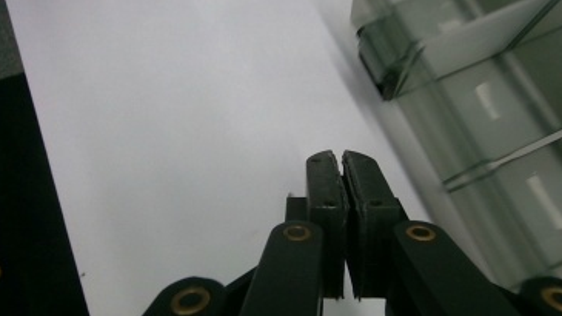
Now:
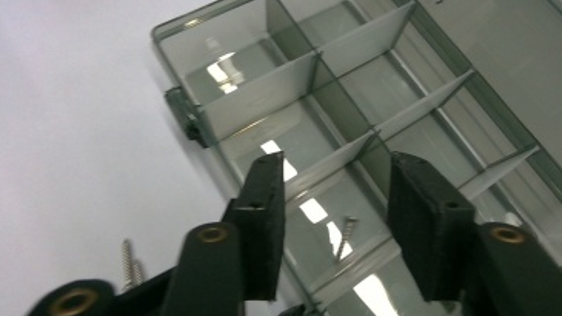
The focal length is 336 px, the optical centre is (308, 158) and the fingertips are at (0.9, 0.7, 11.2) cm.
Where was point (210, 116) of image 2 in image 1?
[429, 54]
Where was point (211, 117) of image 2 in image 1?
[431, 56]
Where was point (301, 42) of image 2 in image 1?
out of view
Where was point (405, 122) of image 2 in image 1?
out of view
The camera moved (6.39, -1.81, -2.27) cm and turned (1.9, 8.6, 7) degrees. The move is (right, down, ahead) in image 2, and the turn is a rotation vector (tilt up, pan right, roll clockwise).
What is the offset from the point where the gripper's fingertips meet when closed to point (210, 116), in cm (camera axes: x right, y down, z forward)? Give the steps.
Same point in image 1: (429, 54)
Lens distortion: small
Corrected for the turn = (429, 54) rotated by (-1.9, -8.6, -7) degrees = (362, 60)
Parallax in x = 362 - 210 = 152 px
Pixels from centre = 362 - 308 = 54 px
Depth = (focal length * move right - pixels from centre * move ahead) / parallax = (336 * 6.39 - 54 * (-2.27)) / 152 = (2147.04 - (-122.58)) / 152 = 2269.62 / 152 = 14.9 cm
Right of the camera = (x - centre x) * depth / focal length = (210 - 308) * 14.9 / 336 = -4.3 cm
Down from the camera = (y - centre y) * depth / focal length = (116 - 158) * 14.9 / 336 = -1.9 cm
Offset = (right, down, depth) - fingertips = (-4.3, -1.9, 14.9) - (0.9, 0.7, 11.2) = (-5.2, -2.6, 3.7) cm
Between the fingers? no
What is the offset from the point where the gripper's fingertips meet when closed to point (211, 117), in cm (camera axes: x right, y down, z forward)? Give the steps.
Same point in image 1: (431, 56)
Lens distortion: small
Corrected for the turn = (431, 56) rotated by (-1.9, -8.6, -7) degrees = (364, 61)
Parallax in x = 364 - 211 = 153 px
Pixels from centre = 364 - 308 = 56 px
Depth = (focal length * move right - pixels from centre * move ahead) / parallax = (336 * 6.39 - 56 * (-2.27)) / 153 = (2147.04 - (-127.12)) / 153 = 2274.16 / 153 = 14.9 cm
Right of the camera = (x - centre x) * depth / focal length = (211 - 308) * 14.9 / 336 = -4.3 cm
Down from the camera = (y - centre y) * depth / focal length = (117 - 158) * 14.9 / 336 = -1.8 cm
Offset = (right, down, depth) - fingertips = (-4.3, -1.8, 14.9) - (0.9, 0.7, 11.2) = (-5.2, -2.5, 3.7) cm
Between the fingers? no
